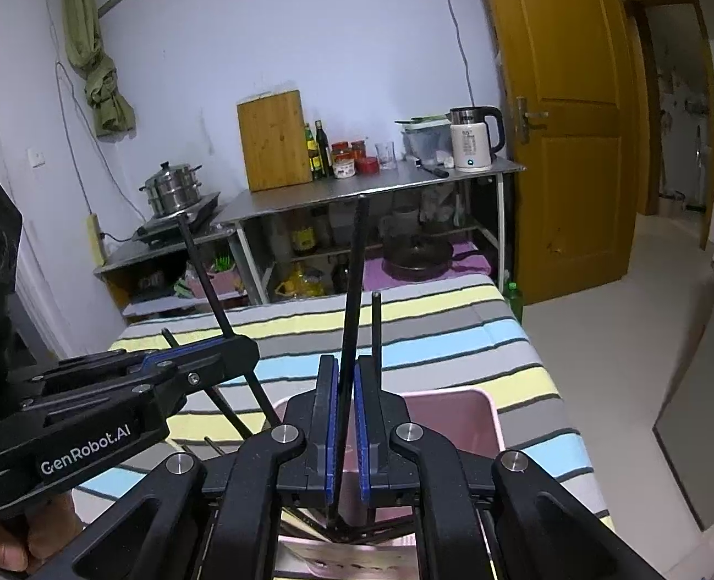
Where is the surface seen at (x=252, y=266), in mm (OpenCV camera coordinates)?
(-412, -93, 1296)

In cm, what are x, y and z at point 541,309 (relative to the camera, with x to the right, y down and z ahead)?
(92.5, 10.1, 151.8)

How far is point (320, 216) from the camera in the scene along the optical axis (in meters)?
1.542

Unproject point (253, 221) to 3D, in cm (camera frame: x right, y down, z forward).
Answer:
(-43.5, -28.8, 136.7)

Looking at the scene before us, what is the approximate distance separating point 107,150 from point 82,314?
0.865m

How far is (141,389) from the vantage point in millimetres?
90

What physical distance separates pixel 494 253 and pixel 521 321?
0.371 m

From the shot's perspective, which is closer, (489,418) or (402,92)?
(489,418)

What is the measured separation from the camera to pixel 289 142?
1.414m

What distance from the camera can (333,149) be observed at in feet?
4.811

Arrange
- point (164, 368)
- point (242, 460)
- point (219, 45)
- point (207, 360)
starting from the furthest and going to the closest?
point (219, 45) → point (207, 360) → point (164, 368) → point (242, 460)

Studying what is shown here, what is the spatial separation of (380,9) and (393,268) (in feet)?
4.045

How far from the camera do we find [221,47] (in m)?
1.214

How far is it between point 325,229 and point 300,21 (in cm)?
103.9

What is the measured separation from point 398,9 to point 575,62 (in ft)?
2.759

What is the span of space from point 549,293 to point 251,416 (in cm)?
161.8

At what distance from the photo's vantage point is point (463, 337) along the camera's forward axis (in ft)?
1.495

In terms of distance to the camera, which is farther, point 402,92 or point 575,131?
point 402,92

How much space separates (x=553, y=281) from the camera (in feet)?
4.974

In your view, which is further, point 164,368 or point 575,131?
point 575,131

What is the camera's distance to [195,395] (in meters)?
0.438

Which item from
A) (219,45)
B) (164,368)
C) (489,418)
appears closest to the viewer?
(164,368)

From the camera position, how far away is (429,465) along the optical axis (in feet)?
0.230
